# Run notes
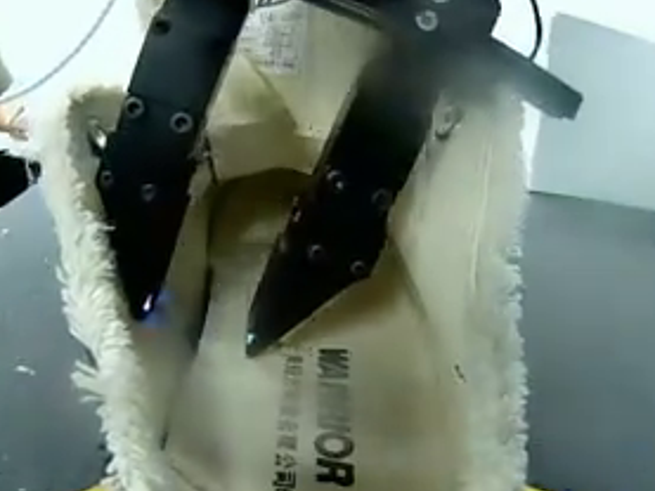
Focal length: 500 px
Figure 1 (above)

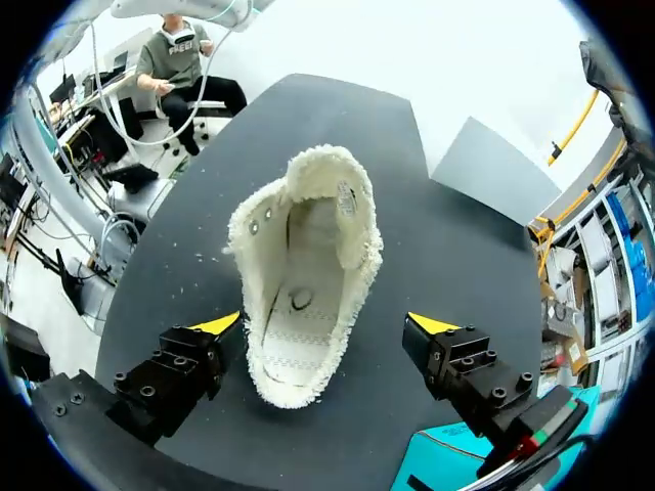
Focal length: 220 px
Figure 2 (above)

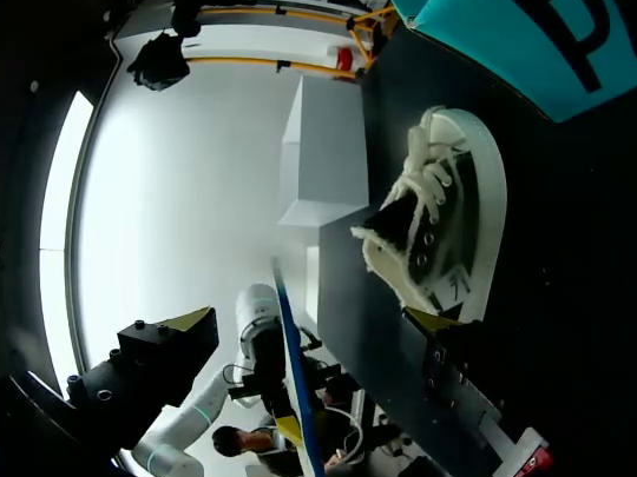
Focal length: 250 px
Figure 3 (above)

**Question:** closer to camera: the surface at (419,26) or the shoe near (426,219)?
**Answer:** The surface at (419,26) is in front.

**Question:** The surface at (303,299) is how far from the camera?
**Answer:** Roughly 168.1 centimeters.

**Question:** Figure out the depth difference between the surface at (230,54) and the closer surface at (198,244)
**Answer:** Approximately 29.7 centimeters.

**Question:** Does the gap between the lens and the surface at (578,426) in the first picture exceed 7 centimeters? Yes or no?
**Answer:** yes

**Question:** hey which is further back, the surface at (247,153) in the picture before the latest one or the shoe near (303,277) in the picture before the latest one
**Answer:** I'd go with the surface at (247,153) in the picture before the latest one.

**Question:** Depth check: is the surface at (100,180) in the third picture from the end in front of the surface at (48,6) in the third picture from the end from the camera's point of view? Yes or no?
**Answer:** yes

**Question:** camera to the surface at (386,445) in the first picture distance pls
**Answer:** Roughly 10.9 centimeters.

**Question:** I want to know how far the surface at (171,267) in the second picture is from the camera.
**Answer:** I'd estimate 19.6 centimeters.

